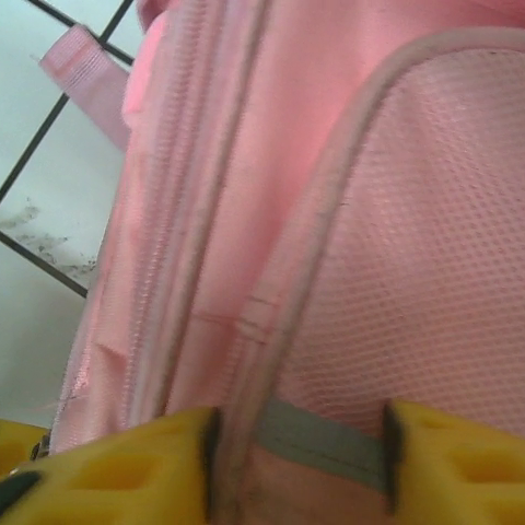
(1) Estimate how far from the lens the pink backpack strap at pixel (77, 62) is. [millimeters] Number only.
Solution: 199
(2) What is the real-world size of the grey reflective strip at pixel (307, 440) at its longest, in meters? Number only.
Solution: 0.026
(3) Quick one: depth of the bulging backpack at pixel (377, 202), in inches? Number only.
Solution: 3.7
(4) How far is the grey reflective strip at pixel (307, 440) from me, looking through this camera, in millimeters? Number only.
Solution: 87
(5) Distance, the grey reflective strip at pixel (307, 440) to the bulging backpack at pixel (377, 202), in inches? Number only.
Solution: 2.0
